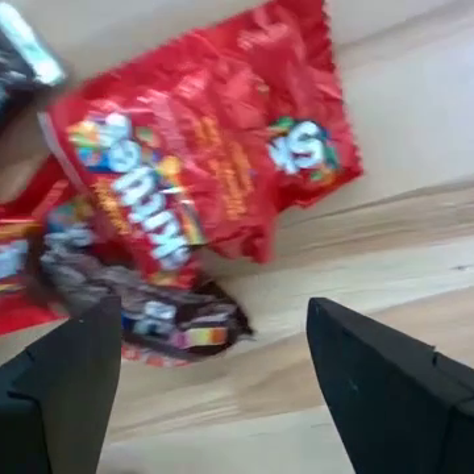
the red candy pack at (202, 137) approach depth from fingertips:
40 mm.
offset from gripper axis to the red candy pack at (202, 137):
3 mm to the left and 40 mm up.
